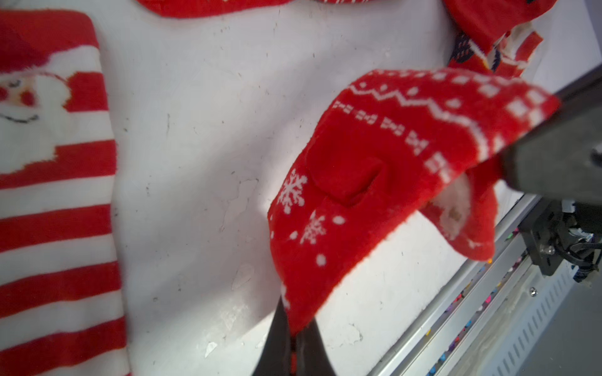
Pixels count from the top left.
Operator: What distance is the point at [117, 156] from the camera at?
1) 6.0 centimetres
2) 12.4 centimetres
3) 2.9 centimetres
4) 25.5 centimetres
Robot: 2) 12.4 centimetres
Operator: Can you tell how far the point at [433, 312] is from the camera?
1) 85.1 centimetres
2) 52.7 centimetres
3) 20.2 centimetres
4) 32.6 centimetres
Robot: 3) 20.2 centimetres
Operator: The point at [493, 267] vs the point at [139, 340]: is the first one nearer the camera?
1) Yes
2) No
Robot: 2) No
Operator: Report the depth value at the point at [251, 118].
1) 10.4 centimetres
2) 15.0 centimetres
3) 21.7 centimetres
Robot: 2) 15.0 centimetres
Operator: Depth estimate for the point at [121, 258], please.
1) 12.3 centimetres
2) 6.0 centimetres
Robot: 1) 12.3 centimetres
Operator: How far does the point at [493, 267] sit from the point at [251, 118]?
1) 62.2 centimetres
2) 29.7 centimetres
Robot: 2) 29.7 centimetres
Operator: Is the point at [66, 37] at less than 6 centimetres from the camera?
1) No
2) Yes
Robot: 1) No
